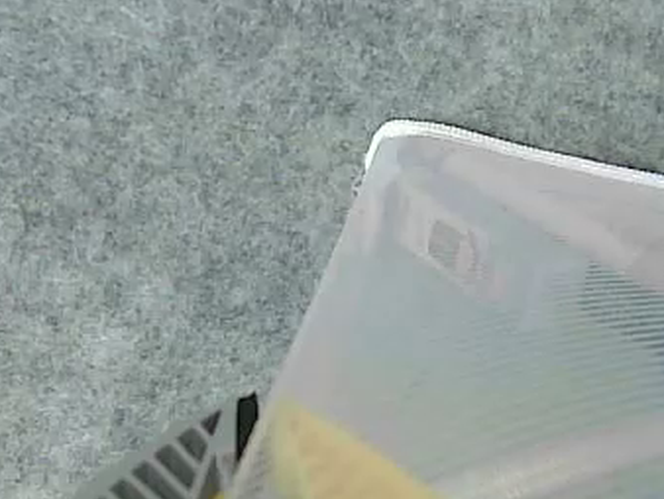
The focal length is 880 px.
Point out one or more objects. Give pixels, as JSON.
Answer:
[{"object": "mesh pouch", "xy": [613, 393]}]

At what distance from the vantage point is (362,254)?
19.4 cm

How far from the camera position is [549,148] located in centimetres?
24.6

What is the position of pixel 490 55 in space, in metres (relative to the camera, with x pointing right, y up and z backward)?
(0.042, 0.051, -0.241)

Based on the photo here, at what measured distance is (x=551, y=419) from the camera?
6.83 inches

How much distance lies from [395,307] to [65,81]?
109mm

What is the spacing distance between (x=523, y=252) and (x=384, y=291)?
0.03m

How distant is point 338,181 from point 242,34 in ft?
0.15

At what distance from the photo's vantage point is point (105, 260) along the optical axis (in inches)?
9.15

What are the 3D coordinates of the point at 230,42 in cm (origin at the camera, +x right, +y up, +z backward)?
(-2.6, 5.3, -23.1)

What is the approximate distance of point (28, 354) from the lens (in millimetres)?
233

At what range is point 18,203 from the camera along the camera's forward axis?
228 mm

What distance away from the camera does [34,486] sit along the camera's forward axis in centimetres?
23.6

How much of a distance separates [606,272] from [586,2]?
91mm

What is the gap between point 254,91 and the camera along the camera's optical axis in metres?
0.23
